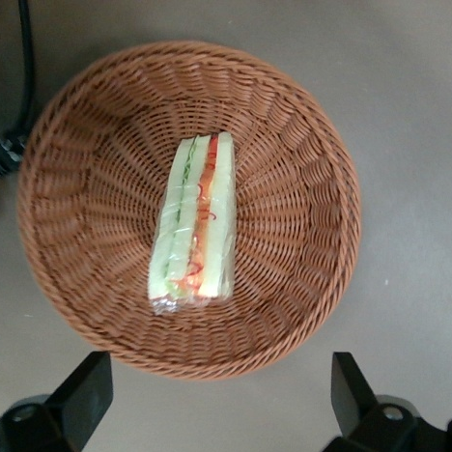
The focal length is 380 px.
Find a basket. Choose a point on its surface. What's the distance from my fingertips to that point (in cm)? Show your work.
Where the fingertips would meet: at (225, 356), depth ≈ 16.3 cm
Basket: at (105, 139), depth ≈ 34.3 cm
Ahead = object depth − fingertip depth = 34.3 − 16.3 = 18.0 cm
Right of the fingertips ≈ -12.3 cm
Down from the fingertips ≈ -14.2 cm
Distance = √(ahead² + right² + down²) = √(18.0² + (-12.3)² + (-14.2)²) = 26.0 cm
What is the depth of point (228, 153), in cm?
30.6
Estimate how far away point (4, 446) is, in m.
0.09
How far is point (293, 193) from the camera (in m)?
0.34
